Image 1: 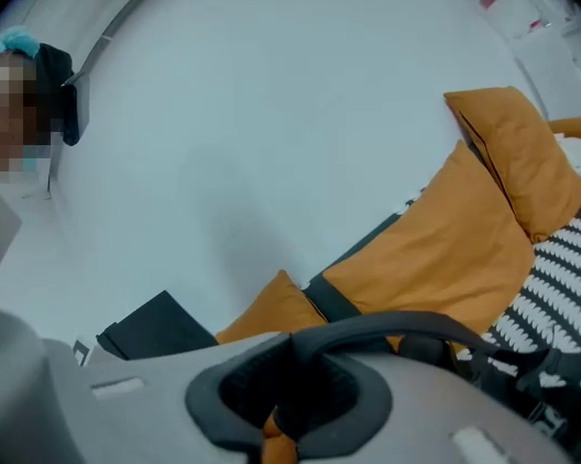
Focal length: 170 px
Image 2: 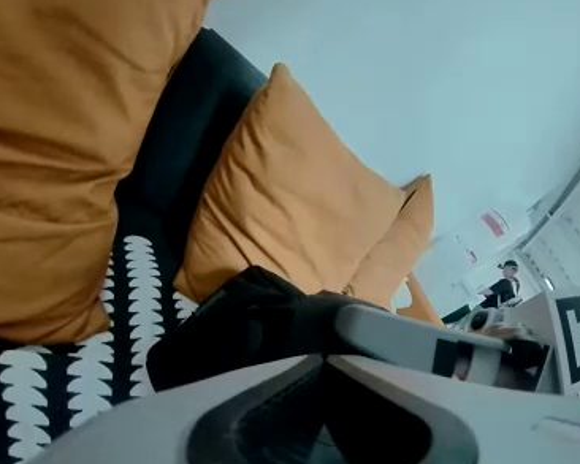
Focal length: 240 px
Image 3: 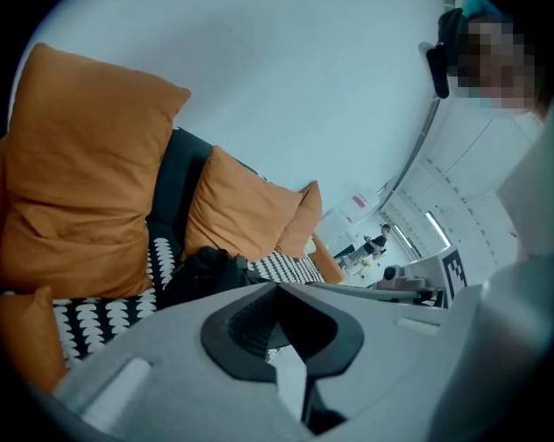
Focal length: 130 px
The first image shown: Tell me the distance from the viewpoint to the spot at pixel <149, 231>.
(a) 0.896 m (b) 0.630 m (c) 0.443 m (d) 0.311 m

(b)

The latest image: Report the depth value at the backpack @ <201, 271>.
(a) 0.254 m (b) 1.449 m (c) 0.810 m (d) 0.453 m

(a)

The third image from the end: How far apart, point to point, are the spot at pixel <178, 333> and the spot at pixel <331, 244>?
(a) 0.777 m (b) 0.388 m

(a)

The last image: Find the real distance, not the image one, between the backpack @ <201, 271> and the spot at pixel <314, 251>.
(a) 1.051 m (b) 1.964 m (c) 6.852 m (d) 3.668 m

(a)

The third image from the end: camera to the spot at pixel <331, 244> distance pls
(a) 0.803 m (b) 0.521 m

(b)

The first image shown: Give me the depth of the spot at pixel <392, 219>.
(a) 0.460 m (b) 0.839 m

(a)

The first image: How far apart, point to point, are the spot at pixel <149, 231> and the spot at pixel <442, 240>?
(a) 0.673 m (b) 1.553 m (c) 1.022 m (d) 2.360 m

(c)

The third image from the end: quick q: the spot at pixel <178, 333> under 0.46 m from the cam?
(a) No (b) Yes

(a)

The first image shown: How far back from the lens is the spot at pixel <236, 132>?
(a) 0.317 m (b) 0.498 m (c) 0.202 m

(b)

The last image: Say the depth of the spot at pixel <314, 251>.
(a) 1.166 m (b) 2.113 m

(a)

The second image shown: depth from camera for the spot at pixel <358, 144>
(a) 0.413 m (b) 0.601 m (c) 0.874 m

(b)

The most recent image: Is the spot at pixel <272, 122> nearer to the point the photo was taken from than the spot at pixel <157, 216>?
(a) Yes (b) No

(b)

